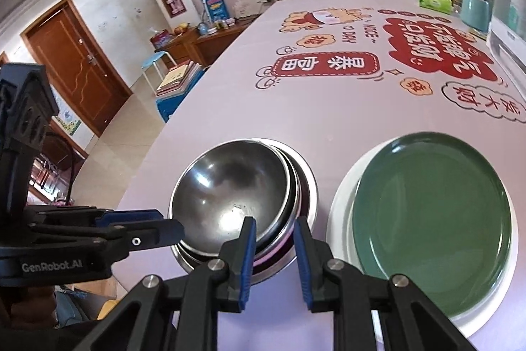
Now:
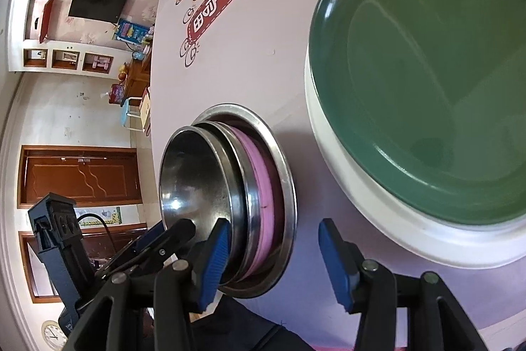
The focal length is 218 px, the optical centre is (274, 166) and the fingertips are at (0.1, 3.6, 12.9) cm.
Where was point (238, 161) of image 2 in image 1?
[295, 195]
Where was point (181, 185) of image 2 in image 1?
[222, 173]
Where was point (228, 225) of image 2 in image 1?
[255, 227]
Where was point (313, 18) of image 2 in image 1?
[385, 147]
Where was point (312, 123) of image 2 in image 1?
[334, 202]
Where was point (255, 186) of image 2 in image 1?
[293, 218]
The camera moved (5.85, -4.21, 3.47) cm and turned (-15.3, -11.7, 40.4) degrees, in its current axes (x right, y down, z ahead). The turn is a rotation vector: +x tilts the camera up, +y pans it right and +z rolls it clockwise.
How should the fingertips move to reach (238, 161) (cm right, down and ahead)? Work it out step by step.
Match in image 1: (295, 195)
Lens distortion: small
Corrected for the turn = (295, 195) rotated by (15.3, 11.7, -40.4) degrees = (333, 103)
Parallax in x = 333 − 238 = 95 px
Pixels from centre = 333 − 274 = 59 px
Depth = (focal length × move right − pixels from centre × move ahead) ÷ parallax = (218 × 5.85 − 59 × 3.47) ÷ 95 = (1275.3 − 204.73) ÷ 95 = 1070.57 ÷ 95 = 11.3 cm
Right of the camera = (x − centre x) × depth ÷ focal length = (238 − 274) × 11.3 ÷ 218 = -1.9 cm
Down from the camera = (y − centre y) × depth ÷ focal length = (161 − 166) × 11.3 ÷ 218 = -0.3 cm
From the fingertips = (right, down, depth) − fingertips = (-1.9, -0.3, 11.3) − (0.1, 3.6, 12.9) = (-2.0, -3.9, -1.6) cm
Between the fingers? no
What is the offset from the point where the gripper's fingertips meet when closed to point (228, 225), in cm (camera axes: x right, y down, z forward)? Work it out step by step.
Match in image 1: (255, 227)
Lens distortion: small
Corrected for the turn = (255, 227) rotated by (15.3, 11.7, -40.4) degrees = (320, 155)
Parallax in x = 320 − 228 = 92 px
Pixels from centre = 320 − 274 = 46 px
Depth = (focal length × move right − pixels from centre × move ahead) ÷ parallax = (218 × 5.85 − 46 × 3.47) ÷ 92 = (1275.3 − 159.62) ÷ 92 = 1115.68 ÷ 92 = 12.1 cm
Right of the camera ≈ -2.7 cm
Down from the camera ≈ 3.4 cm
From the fingertips = (right, down, depth) − fingertips = (-2.7, 3.4, 12.1) − (0.1, 3.6, 12.9) = (-2.8, -0.2, -0.8) cm
Between the fingers? maybe
